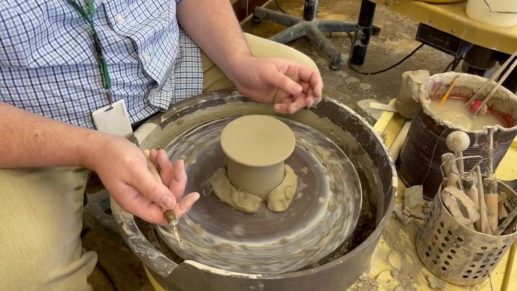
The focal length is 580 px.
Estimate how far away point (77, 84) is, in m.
0.79
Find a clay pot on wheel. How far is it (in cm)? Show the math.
Position in the image: (257, 152)
Opposite edges: (255, 195), (258, 115)
Span in the image = √((258 − 255)² + (195 − 115)²) = 80 px
Actual span ≈ 10.9 cm
Depth = focal length × actual span / span in the image = 580 × 10.9 / 80 = 79.0 cm
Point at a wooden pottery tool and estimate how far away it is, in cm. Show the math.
Position in the image: (491, 183)
Opposite edges: (490, 126), (492, 228)
Span in the image = √((492 − 490)² + (228 − 126)²) = 102 px
Actual span ≈ 14.4 cm
Depth = focal length × actual span / span in the image = 580 × 14.4 / 102 = 81.9 cm
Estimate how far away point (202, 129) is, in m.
0.93
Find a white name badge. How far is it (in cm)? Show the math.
Position in the image: (114, 119)
Opposite edges: (93, 111), (132, 129)
Span in the image = √((132 − 93)² + (129 − 111)²) = 43 px
Actual span ≈ 6.2 cm
Depth = focal length × actual span / span in the image = 580 × 6.2 / 43 = 83.6 cm
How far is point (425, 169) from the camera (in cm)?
94.9
